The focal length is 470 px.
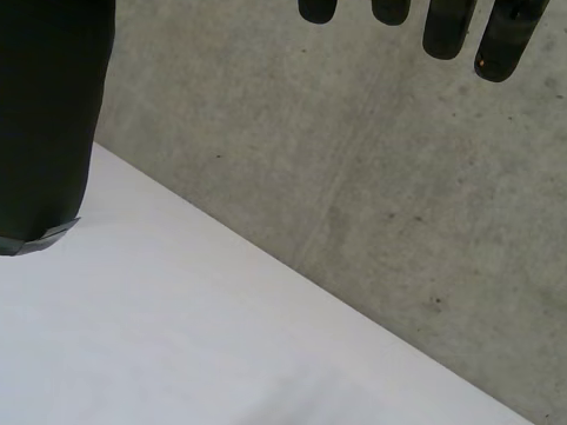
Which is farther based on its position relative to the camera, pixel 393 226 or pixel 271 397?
pixel 393 226

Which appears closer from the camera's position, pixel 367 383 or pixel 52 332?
pixel 52 332

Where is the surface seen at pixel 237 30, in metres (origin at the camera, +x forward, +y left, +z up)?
(0.761, 0.077, 0.305)

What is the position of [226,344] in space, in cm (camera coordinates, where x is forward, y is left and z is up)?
(49.1, 5.9, -13.6)

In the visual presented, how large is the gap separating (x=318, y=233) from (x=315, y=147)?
0.440 ft

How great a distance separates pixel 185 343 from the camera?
464 millimetres

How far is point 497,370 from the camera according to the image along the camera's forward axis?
0.63 m

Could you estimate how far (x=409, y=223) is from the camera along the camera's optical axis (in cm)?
66.2

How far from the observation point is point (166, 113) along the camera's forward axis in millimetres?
843

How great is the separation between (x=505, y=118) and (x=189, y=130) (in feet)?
1.68

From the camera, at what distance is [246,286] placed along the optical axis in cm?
62.7

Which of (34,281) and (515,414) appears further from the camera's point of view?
(515,414)

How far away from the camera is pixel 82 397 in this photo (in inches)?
14.10

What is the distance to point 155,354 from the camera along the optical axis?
1.421ft

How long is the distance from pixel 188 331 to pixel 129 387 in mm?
105

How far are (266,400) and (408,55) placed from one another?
48.4 centimetres

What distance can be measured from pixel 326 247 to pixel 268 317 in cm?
18.5

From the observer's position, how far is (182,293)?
1.792 ft

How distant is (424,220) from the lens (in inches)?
25.71

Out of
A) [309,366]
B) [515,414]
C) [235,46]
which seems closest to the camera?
[309,366]

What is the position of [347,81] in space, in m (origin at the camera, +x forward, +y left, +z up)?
(0.683, -0.096, 0.196)

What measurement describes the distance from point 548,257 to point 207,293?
43.4 cm

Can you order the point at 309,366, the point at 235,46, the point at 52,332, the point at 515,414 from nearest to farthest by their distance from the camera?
1. the point at 52,332
2. the point at 309,366
3. the point at 515,414
4. the point at 235,46
